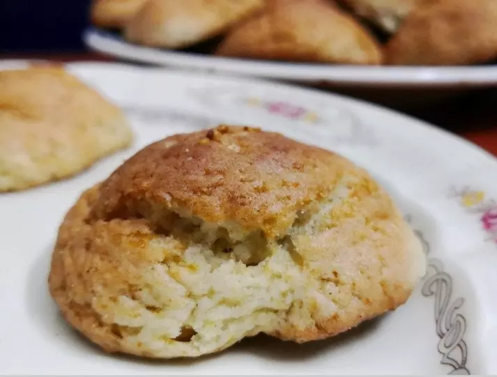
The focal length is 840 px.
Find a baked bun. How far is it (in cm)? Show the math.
Location: (230, 248)
Edges: (51, 262), (411, 231)
Size in pixels = √((411 − 51)² + (262 − 231)²) = 361 px
Actual size ≈ 6.7 cm
Distance = focal length × actual size / size in pixels = 840 × 6.7 / 361 = 15.6 cm
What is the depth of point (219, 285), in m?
0.151
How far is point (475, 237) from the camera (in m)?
0.172
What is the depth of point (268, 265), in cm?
15.3
